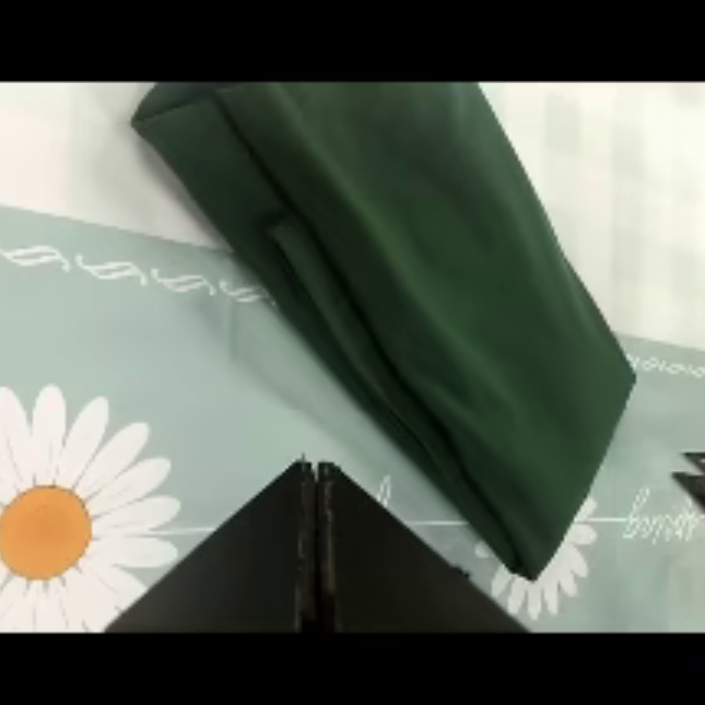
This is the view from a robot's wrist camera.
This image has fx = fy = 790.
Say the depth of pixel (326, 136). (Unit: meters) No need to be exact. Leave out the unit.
0.39
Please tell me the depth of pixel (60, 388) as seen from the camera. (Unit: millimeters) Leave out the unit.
322
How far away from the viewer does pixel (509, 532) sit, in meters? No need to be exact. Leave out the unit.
0.46
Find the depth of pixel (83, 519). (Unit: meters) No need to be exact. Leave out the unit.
0.32
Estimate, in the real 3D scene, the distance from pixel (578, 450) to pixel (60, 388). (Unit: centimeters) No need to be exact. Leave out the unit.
32
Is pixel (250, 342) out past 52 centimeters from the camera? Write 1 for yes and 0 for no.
0
